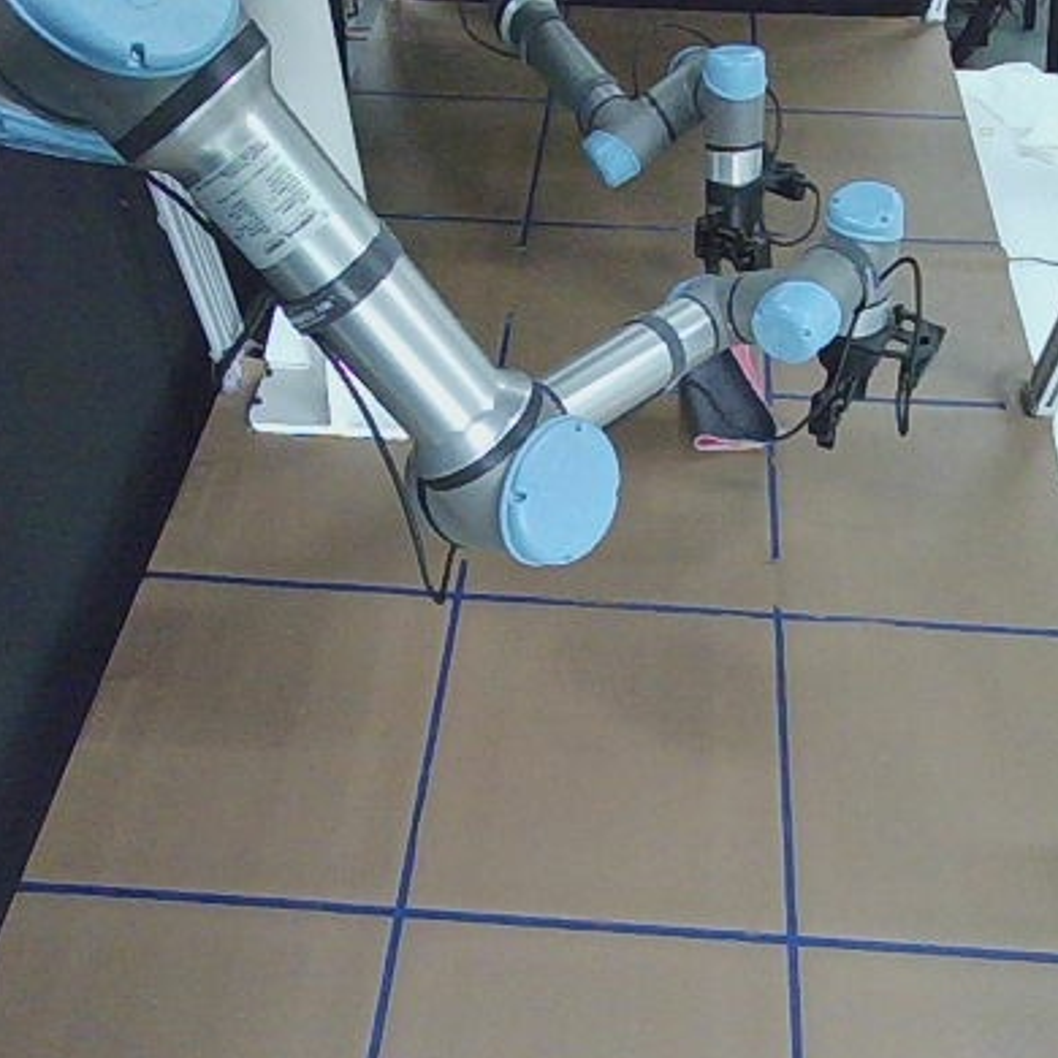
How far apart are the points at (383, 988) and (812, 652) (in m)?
0.617
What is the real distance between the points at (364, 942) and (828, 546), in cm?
74.5
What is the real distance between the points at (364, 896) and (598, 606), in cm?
44.5
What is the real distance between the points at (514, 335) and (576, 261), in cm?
21.0
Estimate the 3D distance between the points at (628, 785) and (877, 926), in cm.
29.5
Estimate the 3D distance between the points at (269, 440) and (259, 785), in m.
0.536
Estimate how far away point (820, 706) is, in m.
1.160
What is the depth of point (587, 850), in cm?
106.2
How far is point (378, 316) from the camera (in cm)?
67.8
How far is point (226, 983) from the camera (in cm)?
98.3
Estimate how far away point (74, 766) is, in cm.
112.1
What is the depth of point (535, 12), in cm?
145.5
